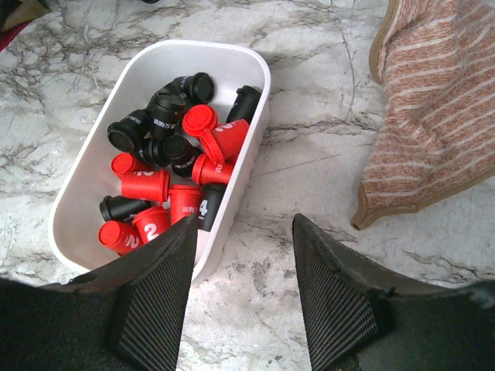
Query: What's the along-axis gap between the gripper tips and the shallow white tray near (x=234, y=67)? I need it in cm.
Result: About 21.9 cm.
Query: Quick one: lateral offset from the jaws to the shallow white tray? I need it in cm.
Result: Left 1.0 cm.
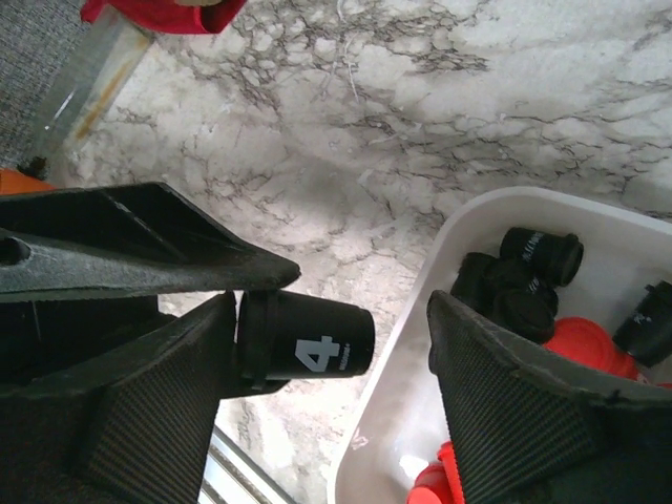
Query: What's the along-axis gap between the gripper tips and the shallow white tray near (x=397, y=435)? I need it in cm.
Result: About 0.9 cm.
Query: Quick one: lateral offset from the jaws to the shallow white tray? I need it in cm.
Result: Right 4.9 cm.
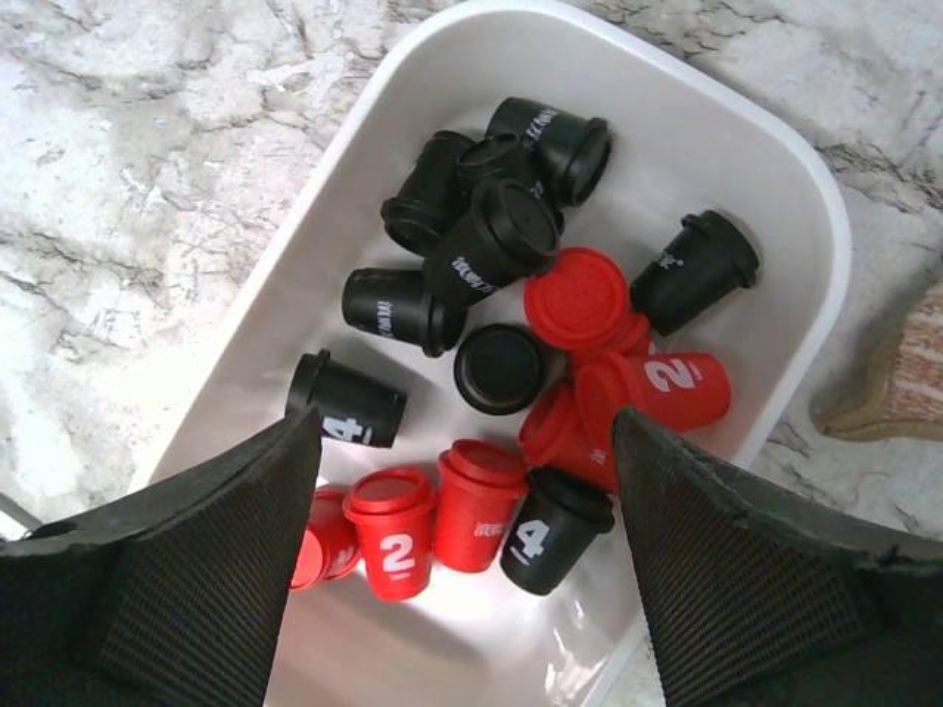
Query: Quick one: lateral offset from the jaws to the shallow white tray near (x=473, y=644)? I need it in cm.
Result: Right 0.5 cm.
